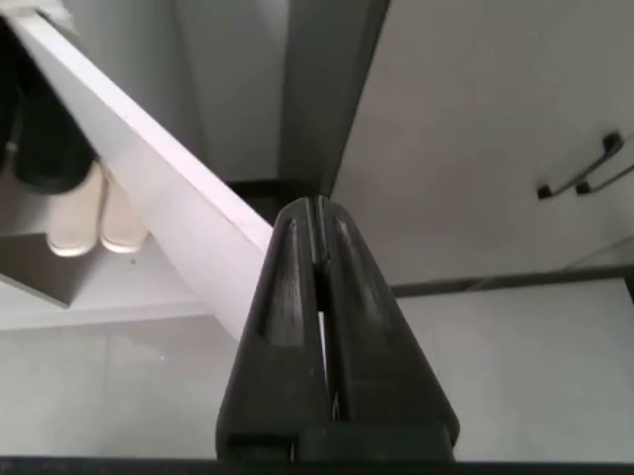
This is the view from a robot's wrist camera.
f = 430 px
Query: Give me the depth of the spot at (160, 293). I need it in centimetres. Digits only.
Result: 86.9
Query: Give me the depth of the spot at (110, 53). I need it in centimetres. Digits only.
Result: 30.2
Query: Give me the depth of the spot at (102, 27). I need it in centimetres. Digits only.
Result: 28.2
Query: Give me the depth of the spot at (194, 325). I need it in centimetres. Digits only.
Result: 101.2
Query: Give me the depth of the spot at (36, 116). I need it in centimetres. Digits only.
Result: 43.6
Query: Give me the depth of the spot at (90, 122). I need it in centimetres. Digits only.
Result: 27.8
